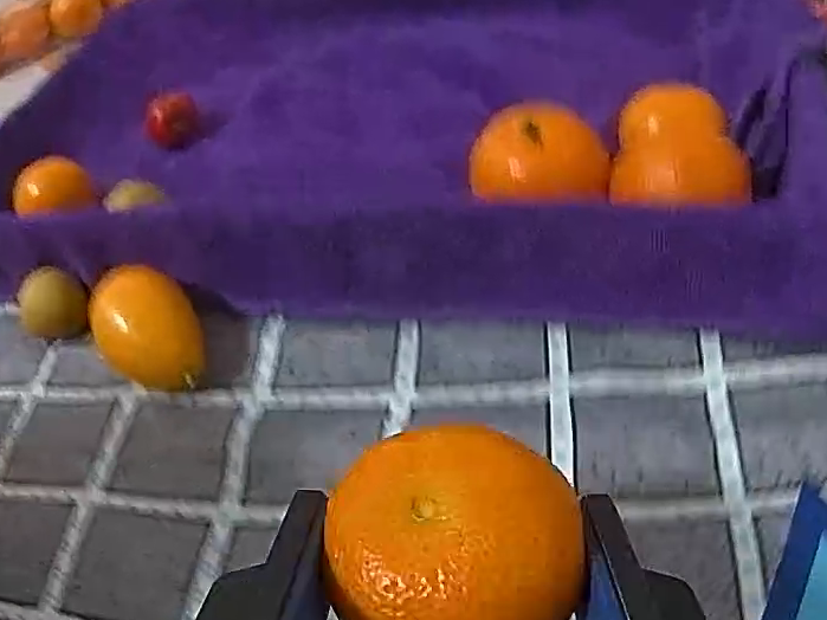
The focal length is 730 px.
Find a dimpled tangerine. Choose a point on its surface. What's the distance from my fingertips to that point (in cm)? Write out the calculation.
Where the fingertips would meet: pixel (459, 529), depth ≈ 12.9 cm
Dimpled tangerine: pixel (454, 549), depth ≈ 9.5 cm
Ahead = object depth − fingertip depth = 9.5 − 12.9 = -3.4 cm
Right of the fingertips ≈ -0.1 cm
Down from the fingertips ≈ -0.7 cm
Total distance = √(ahead² + right² + down²) = √((-3.4)² + (-0.1)² + (-0.7)²) = 3.5 cm
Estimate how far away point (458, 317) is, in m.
0.21
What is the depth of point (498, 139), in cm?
20.9
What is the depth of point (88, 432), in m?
0.20
